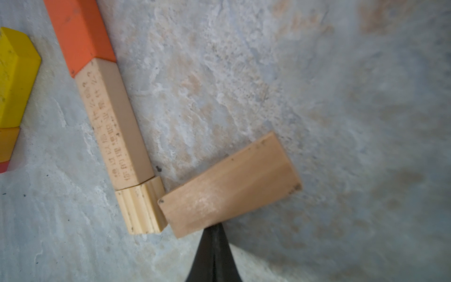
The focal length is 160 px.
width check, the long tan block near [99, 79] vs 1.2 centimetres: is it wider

yep

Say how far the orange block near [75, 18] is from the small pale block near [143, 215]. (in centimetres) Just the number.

11.8

